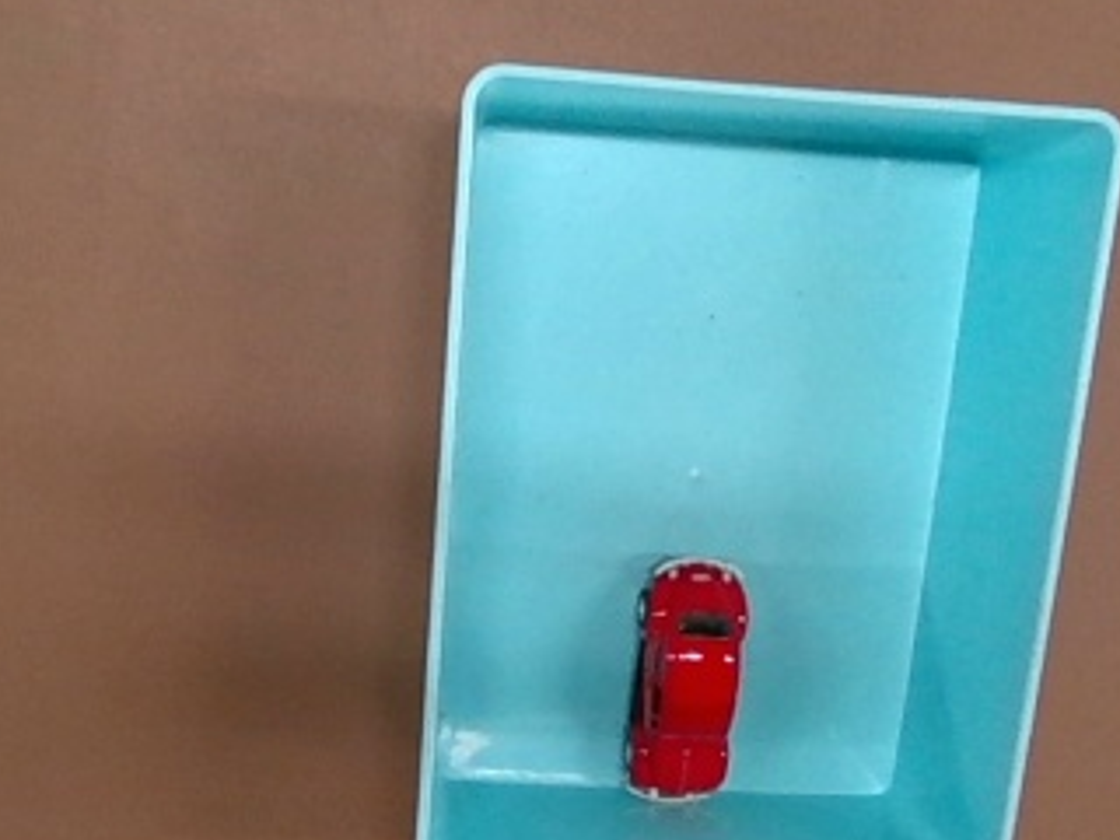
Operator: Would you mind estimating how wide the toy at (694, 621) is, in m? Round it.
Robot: 0.04m
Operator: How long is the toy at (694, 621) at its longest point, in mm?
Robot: 110mm
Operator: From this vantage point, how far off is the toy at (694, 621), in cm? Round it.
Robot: 58cm
